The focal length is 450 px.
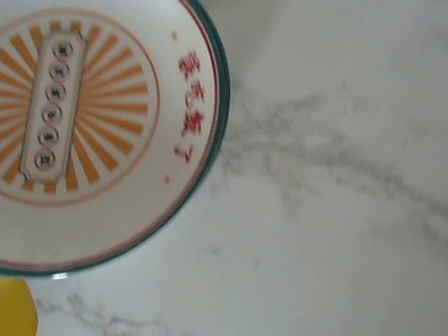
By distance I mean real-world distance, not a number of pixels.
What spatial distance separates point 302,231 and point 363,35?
13.4cm

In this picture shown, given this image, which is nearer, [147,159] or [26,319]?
[26,319]

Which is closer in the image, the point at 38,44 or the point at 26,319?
the point at 26,319

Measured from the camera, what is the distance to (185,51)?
26.9 centimetres

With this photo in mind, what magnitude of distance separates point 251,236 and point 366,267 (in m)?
0.07

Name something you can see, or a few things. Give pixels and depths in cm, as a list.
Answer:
- single plate (57,108): 27.8 cm

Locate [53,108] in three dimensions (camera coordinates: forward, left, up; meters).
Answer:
(0.278, 0.104, 0.036)

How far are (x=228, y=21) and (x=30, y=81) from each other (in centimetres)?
13.1

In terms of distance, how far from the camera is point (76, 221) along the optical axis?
258 mm

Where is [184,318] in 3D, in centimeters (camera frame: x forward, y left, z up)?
(26.1, 2.3, -8.8)

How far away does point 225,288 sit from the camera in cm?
26.3

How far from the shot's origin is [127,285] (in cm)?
26.8

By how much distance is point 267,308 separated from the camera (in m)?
0.26

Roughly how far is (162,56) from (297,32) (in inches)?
3.52

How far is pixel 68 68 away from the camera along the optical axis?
28.3cm

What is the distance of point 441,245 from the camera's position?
0.845 ft

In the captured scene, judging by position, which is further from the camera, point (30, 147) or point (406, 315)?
point (30, 147)

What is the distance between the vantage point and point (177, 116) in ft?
0.88
